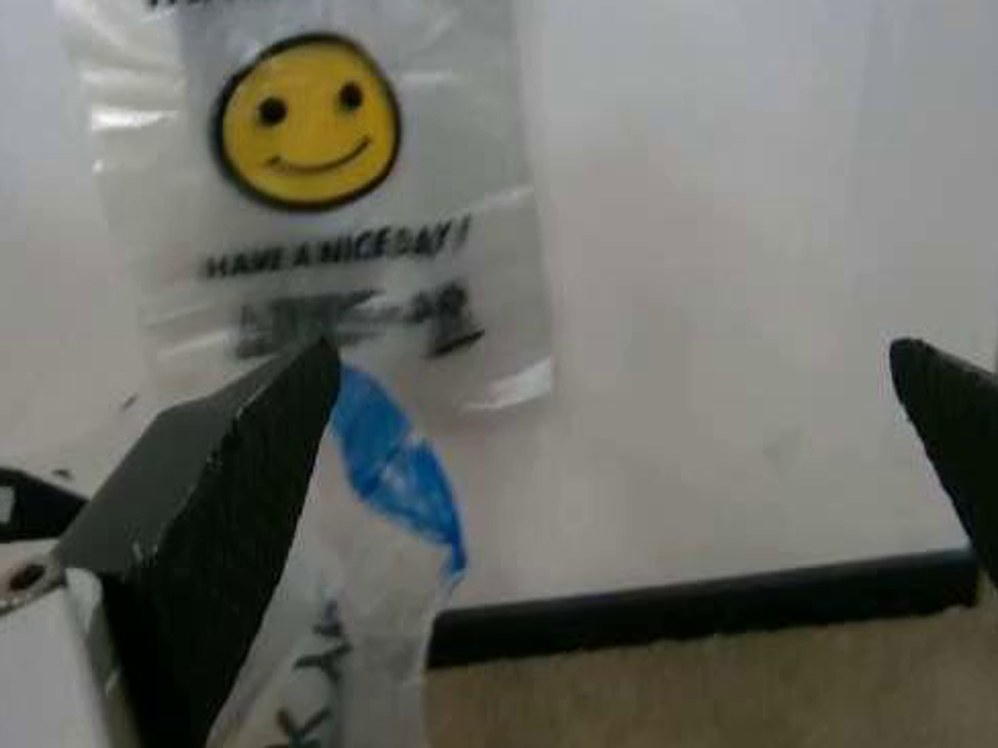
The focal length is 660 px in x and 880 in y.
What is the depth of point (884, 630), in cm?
60.9
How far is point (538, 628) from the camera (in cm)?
63.2
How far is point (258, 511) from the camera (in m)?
0.09
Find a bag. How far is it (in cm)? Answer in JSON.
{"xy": [289, 17], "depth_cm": 43.8}
